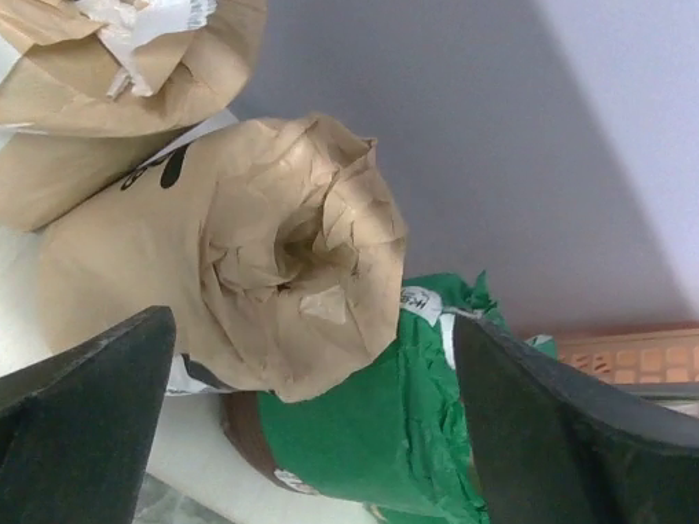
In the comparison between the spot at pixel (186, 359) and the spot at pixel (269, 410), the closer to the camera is the spot at pixel (186, 359).
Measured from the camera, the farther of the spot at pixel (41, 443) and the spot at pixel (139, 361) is the spot at pixel (139, 361).
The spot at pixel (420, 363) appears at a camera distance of 22.5 cm.
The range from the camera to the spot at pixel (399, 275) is 22.5 cm.
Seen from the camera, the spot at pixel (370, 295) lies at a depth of 21.3 cm.
